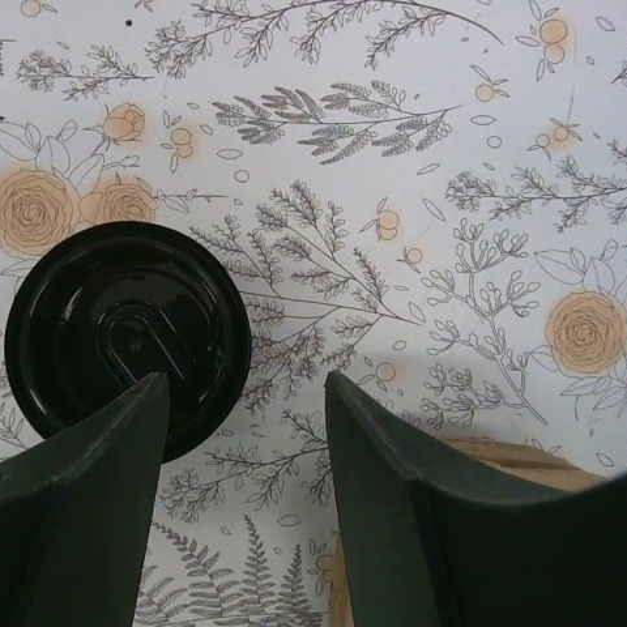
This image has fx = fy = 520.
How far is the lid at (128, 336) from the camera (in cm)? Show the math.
True size: about 8.9 cm
Edges: (10, 313), (249, 360)
Apparent size = sqrt((249 - 10)^2 + (360 - 313)^2) = 244 px
Depth = focal length * true size / apparent size = 520 * 8.9 / 244 = 19.0 cm
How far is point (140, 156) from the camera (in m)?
0.23
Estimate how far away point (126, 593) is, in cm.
10.1
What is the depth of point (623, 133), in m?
0.23
